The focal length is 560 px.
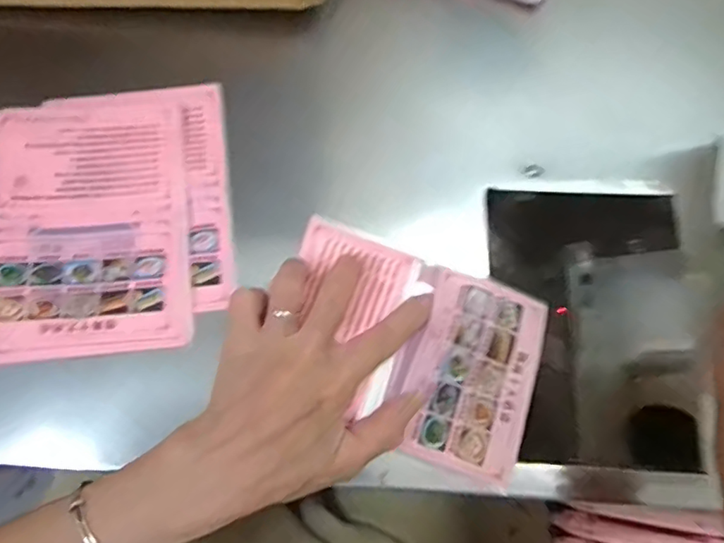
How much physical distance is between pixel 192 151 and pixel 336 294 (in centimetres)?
14.8

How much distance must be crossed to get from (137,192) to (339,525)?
0.328 meters

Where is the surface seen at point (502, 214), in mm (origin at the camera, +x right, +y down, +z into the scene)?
(114, -47, 475)

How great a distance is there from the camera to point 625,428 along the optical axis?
48.5 centimetres

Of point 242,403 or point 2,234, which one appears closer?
point 242,403

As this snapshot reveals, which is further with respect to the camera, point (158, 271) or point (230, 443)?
point (158, 271)

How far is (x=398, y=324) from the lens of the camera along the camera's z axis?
1.127 ft

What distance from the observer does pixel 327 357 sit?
0.318 metres

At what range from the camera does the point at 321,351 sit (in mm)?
317

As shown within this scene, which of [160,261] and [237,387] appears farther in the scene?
[160,261]

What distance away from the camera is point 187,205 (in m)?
0.366

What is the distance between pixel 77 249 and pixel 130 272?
0.040 meters

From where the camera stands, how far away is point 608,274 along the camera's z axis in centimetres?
54.0

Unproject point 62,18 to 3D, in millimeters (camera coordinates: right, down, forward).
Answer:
(-225, -190, 408)

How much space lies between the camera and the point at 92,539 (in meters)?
0.294

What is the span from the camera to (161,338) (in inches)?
13.32

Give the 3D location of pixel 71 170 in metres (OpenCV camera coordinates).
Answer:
(-0.196, -0.068, 0.366)

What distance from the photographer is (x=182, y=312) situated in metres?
0.344

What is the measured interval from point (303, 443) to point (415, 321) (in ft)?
0.333

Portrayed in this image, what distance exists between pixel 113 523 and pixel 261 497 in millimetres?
79

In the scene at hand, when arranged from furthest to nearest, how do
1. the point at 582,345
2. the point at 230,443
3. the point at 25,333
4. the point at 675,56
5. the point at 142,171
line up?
the point at 582,345
the point at 675,56
the point at 142,171
the point at 25,333
the point at 230,443

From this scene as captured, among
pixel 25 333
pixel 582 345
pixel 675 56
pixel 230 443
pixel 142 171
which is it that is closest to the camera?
pixel 230 443

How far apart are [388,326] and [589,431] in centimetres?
26.6
